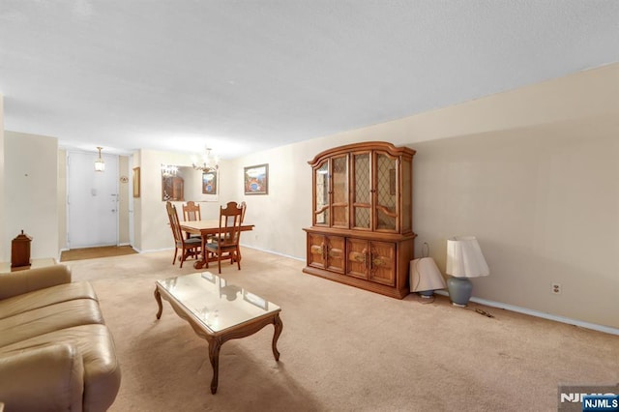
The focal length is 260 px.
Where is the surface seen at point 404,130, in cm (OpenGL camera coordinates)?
(131, 104, -358)

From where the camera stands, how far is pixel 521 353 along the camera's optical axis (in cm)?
198

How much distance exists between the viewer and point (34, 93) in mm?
2693

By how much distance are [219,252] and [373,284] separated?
246 centimetres

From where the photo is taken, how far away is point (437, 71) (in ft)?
7.49

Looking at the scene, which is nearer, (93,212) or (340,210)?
(340,210)

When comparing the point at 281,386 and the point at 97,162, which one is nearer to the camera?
the point at 281,386

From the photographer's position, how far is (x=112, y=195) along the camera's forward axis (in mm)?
6598

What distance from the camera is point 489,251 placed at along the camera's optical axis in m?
2.88

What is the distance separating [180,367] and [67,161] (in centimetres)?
659

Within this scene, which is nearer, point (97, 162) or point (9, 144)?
point (9, 144)

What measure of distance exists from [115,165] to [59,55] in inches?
217

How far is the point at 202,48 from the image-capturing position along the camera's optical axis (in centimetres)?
192

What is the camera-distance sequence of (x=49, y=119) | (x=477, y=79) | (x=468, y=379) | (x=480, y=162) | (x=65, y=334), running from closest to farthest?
(x=65, y=334), (x=468, y=379), (x=477, y=79), (x=480, y=162), (x=49, y=119)

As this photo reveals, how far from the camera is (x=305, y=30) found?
5.63ft

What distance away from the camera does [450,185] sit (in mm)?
3174

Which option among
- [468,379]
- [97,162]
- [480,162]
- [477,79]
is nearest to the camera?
[468,379]

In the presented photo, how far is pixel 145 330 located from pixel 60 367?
5.01 feet

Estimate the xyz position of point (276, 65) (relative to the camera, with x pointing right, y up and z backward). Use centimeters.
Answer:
(-28, 117, -217)

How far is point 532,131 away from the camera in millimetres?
2605

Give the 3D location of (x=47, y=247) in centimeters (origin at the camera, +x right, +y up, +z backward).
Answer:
(-444, -70, -443)

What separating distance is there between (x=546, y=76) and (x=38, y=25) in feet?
12.9

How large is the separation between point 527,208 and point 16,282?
4506mm
